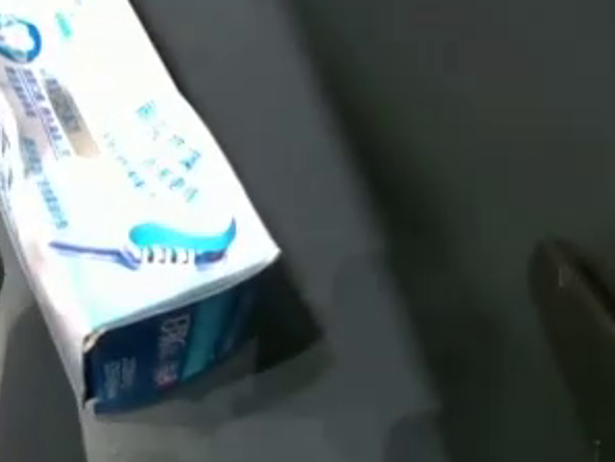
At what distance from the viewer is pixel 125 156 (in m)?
0.12

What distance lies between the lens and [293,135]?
0.547 feet

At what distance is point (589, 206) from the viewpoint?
0.17 metres

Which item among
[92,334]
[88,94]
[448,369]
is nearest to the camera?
[92,334]

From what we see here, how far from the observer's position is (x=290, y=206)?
0.16 metres

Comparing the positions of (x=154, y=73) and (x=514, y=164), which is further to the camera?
(x=514, y=164)

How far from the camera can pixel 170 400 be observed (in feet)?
0.45

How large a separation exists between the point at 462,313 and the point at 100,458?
8.3 cm

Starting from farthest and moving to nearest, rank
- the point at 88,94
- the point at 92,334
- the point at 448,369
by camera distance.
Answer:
the point at 448,369 → the point at 88,94 → the point at 92,334

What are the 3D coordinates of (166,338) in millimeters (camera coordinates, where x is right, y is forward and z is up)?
(-24, 114, -19)

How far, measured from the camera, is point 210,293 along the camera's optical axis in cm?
10.8

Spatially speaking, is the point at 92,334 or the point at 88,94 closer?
the point at 92,334

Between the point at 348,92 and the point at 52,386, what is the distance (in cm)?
9.9

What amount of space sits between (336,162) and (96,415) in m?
0.08

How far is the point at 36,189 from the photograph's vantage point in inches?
4.32

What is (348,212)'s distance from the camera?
160mm

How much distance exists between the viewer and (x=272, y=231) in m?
0.15

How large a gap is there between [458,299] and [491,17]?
3.17 inches

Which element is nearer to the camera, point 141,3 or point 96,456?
point 96,456

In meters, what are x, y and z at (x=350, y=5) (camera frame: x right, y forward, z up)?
(0.010, 0.186, 0.059)

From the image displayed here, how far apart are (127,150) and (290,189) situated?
51 mm

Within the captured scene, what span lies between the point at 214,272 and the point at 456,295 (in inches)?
2.64

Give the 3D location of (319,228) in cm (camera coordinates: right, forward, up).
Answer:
(0.2, 15.7, 0.0)
